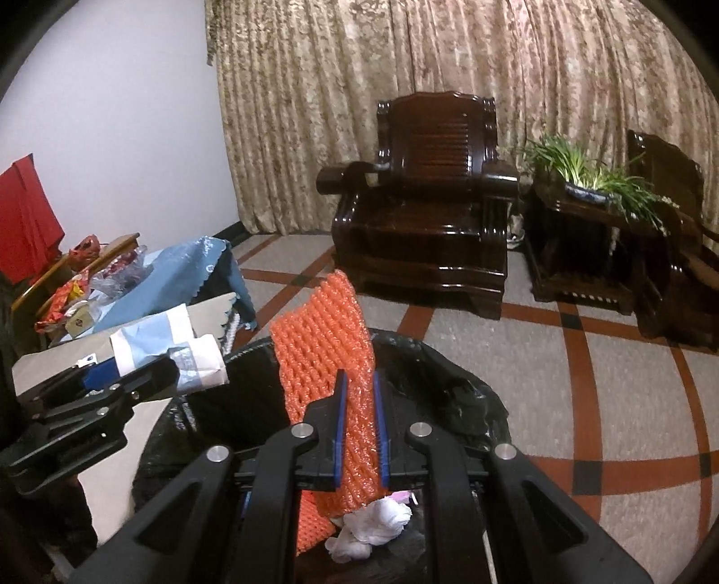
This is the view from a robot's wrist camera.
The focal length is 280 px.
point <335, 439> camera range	0.078 meters
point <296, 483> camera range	0.063 meters
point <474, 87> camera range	1.154 meters
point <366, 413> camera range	0.117 meters
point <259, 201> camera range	2.279 meters
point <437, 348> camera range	1.002 meters
